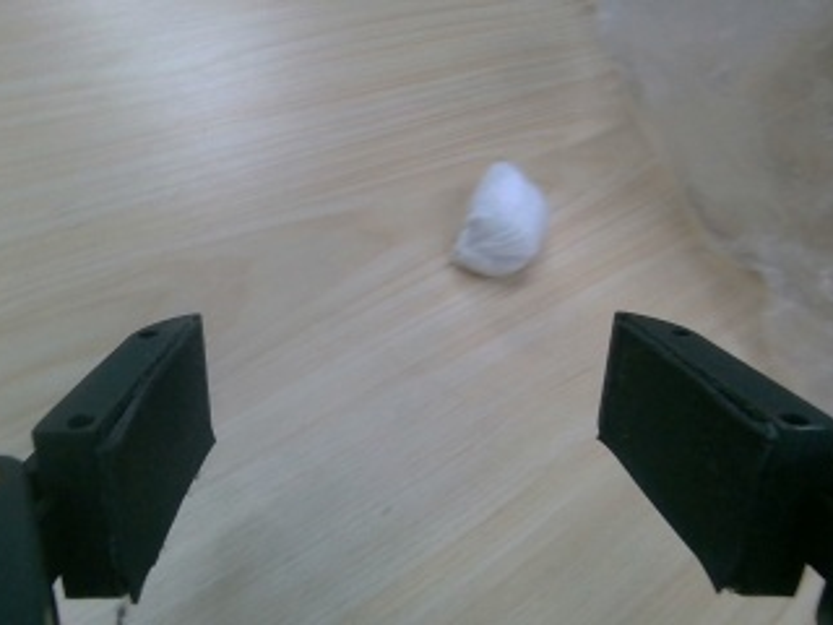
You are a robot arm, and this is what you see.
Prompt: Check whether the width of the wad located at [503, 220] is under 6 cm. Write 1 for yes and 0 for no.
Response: 1

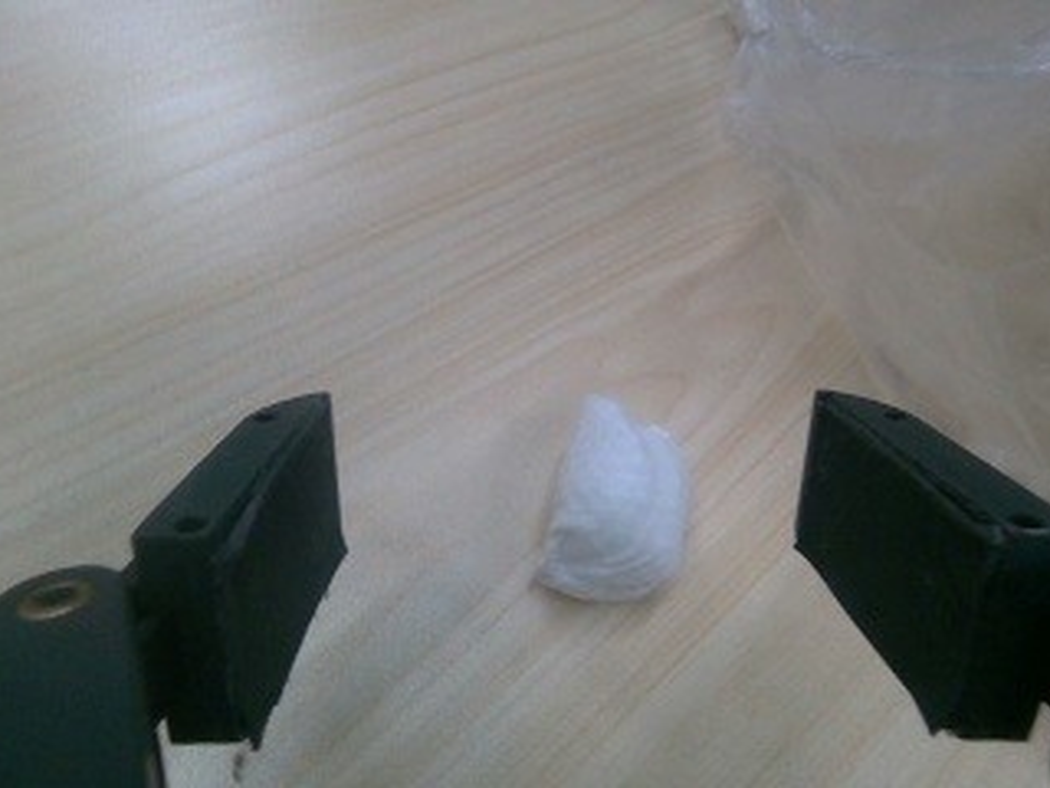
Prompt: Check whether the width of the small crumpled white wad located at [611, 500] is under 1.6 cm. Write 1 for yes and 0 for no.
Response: 0

